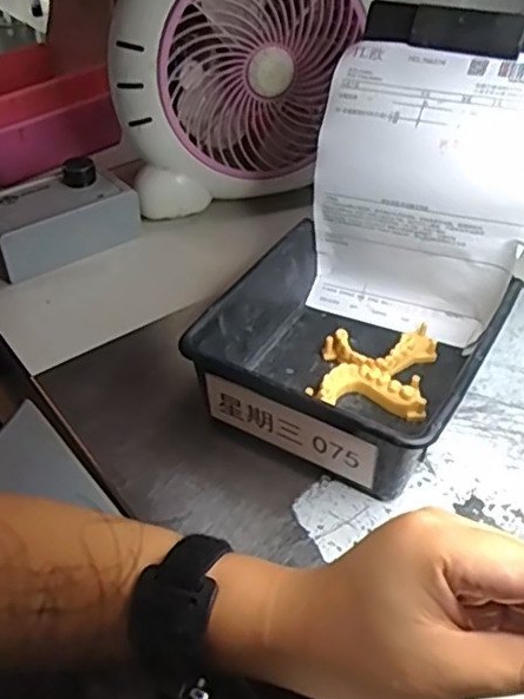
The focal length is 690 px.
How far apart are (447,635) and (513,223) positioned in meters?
0.279

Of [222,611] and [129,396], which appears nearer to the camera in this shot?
[222,611]

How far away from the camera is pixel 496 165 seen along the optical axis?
0.442 meters

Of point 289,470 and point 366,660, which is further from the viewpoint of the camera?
point 289,470

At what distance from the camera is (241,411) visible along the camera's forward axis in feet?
1.418

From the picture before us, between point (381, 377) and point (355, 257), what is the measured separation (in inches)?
4.37

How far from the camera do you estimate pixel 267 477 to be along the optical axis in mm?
427

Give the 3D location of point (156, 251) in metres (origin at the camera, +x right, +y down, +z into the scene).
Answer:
(-0.098, -0.090, 0.629)

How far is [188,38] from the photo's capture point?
22.66 inches

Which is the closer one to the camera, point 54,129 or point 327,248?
point 327,248

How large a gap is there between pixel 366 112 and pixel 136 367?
0.241 m

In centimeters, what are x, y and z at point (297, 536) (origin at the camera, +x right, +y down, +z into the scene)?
(2.0, 10.6, 39.3)

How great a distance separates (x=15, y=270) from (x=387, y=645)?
447 mm

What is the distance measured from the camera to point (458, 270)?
0.492 metres

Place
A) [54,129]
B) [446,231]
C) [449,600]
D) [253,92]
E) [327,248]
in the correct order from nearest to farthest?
[449,600], [446,231], [327,248], [253,92], [54,129]

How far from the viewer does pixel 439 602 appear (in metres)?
0.261

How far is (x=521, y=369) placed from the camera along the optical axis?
50.1 centimetres

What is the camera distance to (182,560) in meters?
0.309

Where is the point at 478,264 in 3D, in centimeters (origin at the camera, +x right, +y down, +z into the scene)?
(14.7, -5.8, 48.2)

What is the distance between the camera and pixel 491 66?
44.8 centimetres

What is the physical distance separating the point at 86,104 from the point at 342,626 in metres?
0.626

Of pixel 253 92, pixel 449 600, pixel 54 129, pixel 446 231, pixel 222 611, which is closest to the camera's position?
pixel 449 600

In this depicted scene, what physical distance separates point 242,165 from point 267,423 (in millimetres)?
313
